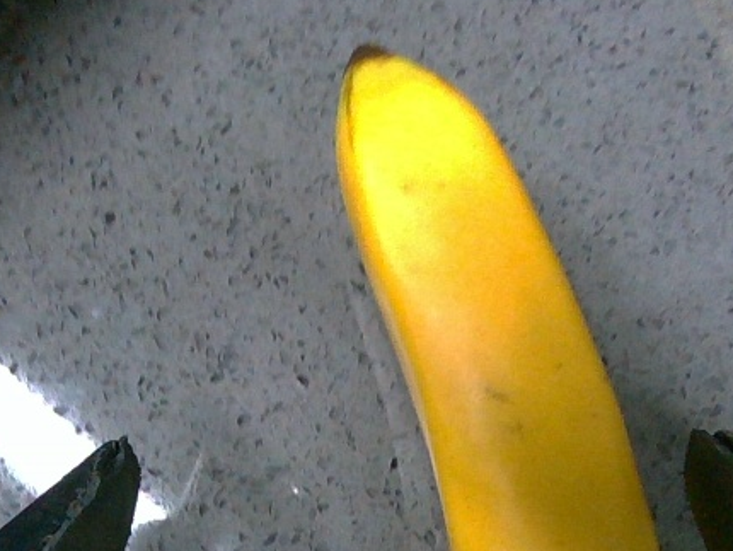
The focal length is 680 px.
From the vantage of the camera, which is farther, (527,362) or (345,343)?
(345,343)

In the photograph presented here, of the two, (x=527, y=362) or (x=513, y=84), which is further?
(x=513, y=84)

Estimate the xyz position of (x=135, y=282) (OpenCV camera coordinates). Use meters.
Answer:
(-0.052, 0.002, 0.149)

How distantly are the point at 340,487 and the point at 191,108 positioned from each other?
0.307ft

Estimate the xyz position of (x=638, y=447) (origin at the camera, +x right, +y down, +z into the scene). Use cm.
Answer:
(5.8, 3.7, 14.5)

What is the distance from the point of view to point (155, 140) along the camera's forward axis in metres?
0.159

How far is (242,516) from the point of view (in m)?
0.137

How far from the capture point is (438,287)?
0.114m

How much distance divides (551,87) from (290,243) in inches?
2.92

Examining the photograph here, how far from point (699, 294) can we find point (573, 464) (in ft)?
0.230

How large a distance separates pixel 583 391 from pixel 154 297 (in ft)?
0.301

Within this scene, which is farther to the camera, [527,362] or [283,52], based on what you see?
[283,52]

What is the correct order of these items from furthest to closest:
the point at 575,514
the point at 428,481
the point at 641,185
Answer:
1. the point at 641,185
2. the point at 428,481
3. the point at 575,514

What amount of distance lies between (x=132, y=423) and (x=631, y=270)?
0.115m

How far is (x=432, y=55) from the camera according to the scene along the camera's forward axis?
0.552ft

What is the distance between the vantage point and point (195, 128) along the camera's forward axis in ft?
0.524

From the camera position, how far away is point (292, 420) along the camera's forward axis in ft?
0.468

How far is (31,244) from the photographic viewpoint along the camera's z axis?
149 millimetres

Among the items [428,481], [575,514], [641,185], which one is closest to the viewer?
[575,514]

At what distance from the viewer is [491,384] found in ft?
0.355

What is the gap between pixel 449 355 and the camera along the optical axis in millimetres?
111

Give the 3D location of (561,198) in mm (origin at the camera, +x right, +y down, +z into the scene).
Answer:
(45, -18, 160)

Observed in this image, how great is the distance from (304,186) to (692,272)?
0.090 m
